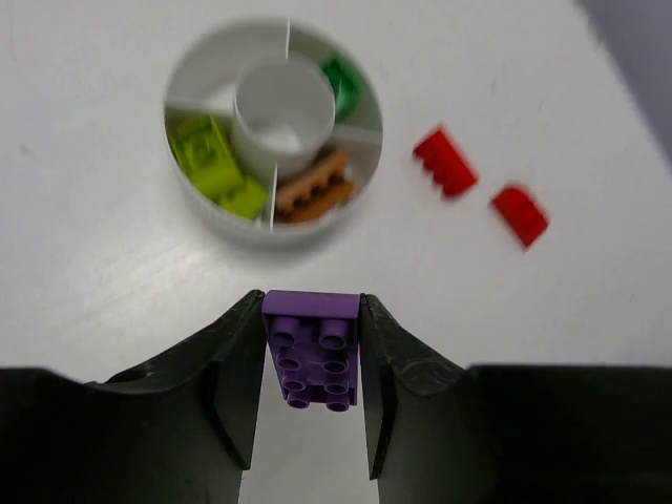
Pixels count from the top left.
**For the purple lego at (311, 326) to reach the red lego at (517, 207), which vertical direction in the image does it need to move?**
Up

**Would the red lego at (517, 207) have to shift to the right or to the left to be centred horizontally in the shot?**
Left

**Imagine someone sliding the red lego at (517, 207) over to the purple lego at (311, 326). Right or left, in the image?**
Left

